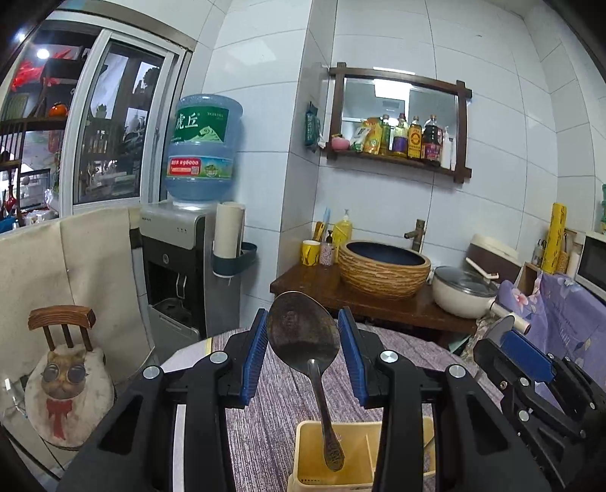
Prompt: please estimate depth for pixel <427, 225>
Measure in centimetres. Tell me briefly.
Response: Pixel <427, 225> has a depth from the camera of 103.9 cm.

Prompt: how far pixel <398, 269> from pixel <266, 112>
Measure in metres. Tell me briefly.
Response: The actual distance between pixel <398, 269> and pixel <266, 112> is close to 0.750 m.

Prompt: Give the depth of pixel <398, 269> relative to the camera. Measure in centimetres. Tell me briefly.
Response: The estimated depth of pixel <398, 269> from the camera is 72.6 cm.

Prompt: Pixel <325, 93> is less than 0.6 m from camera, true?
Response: no

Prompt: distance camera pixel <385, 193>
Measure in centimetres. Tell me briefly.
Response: The range from the camera to pixel <385, 193> is 107.4 cm.

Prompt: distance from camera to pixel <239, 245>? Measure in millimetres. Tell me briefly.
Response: In camera coordinates, pixel <239, 245> has a depth of 720 mm.

